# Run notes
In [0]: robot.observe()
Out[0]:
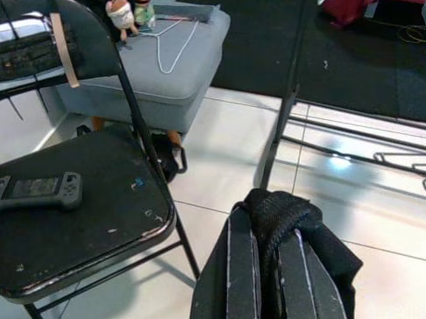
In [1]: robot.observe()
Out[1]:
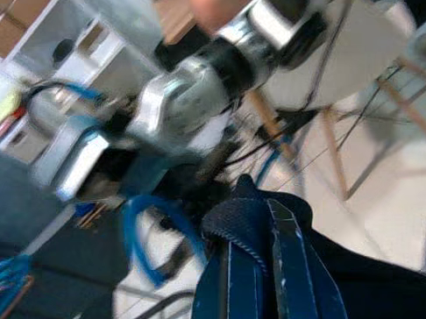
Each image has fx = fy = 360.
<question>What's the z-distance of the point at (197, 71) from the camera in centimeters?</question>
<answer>31.6 cm</answer>
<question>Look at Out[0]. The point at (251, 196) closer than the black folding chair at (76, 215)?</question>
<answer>yes</answer>
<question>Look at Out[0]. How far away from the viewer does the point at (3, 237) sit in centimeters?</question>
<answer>70.9 cm</answer>
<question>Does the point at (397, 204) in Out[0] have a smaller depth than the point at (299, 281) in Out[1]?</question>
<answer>no</answer>
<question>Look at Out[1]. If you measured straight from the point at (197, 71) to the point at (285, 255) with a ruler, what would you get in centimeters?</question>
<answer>26.3 cm</answer>
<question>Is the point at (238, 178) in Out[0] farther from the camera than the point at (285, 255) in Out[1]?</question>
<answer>yes</answer>
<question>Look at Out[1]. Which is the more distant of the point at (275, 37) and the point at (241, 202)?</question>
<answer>the point at (275, 37)</answer>
